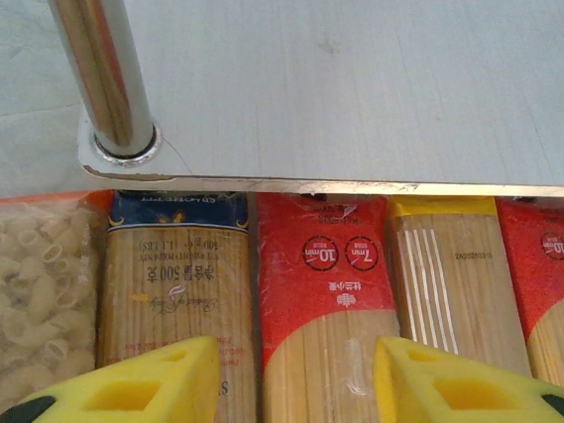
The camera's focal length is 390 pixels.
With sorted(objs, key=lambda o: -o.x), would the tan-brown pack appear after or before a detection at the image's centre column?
after
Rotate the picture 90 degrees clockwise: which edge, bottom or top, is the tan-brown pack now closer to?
top
